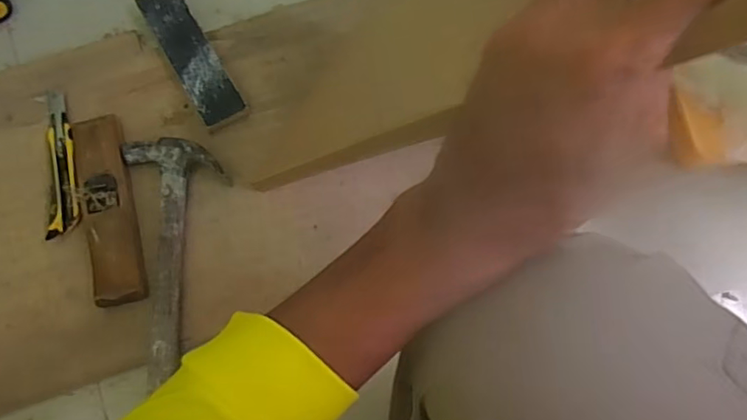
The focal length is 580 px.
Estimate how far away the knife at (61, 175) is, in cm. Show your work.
Edge pixels: (63, 93), (62, 235)
Actual span parallel to the image plane ≈ 17.6 cm
Span in pixels = √((63 − 62)² + (235 − 93)²) = 142 px
Distance = focal length × actual span / span in pixels = 580 × 17.6 / 142 = 71.9 cm
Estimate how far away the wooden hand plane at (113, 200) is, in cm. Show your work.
Edge pixels: (93, 118), (123, 304)
Actual span parallel to the image plane ≈ 22.5 cm
Span in pixels = √((123 − 93)² + (304 − 118)²) = 188 px
Distance = focal length × actual span / span in pixels = 580 × 22.5 / 188 = 69.4 cm
